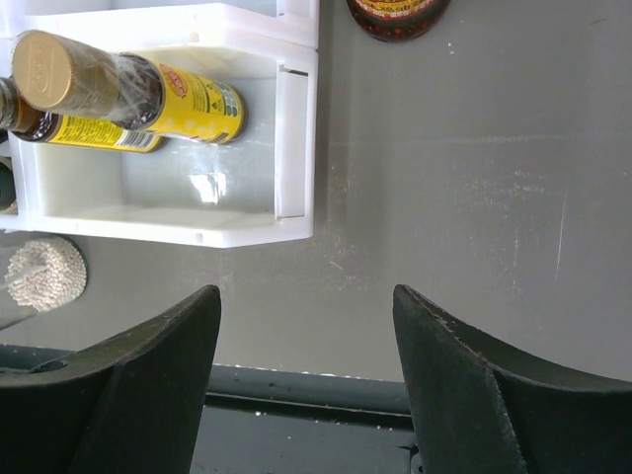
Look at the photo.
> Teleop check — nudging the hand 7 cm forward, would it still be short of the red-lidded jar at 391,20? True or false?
true
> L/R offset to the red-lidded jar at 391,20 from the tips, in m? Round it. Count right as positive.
+0.05
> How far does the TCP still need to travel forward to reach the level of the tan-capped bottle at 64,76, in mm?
59
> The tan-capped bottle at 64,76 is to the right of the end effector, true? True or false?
false
